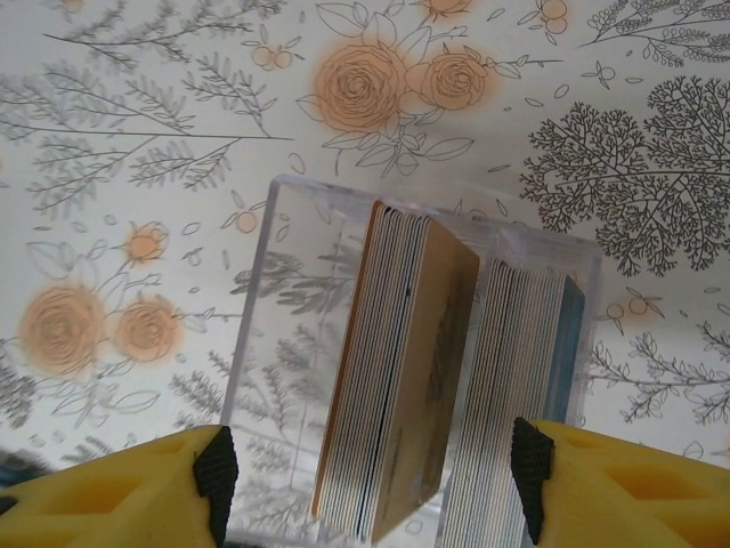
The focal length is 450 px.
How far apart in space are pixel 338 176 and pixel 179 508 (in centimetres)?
14.8

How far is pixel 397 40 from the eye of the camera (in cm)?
19.7

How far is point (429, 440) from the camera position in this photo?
0.466 feet

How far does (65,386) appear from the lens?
0.197 meters

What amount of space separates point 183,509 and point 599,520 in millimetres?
62

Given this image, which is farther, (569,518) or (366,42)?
(366,42)

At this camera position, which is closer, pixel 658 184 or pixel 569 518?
pixel 569 518

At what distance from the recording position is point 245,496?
184 millimetres

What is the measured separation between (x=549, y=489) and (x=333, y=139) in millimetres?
159

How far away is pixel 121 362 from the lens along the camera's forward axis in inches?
7.69

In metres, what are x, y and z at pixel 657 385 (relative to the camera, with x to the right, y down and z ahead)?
(0.112, 0.043, 0.171)

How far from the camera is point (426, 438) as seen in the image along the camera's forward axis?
138 millimetres

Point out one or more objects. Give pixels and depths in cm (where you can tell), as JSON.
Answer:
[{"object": "cards", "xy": [395, 377], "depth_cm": 11.4}, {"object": "clear rack", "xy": [275, 343]}]

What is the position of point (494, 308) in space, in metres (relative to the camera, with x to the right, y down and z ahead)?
(0.036, 0.010, 0.129)

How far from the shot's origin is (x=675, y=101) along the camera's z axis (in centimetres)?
18.1

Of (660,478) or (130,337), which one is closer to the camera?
(660,478)

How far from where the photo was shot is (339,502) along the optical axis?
11.3 cm

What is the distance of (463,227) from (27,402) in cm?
20.8
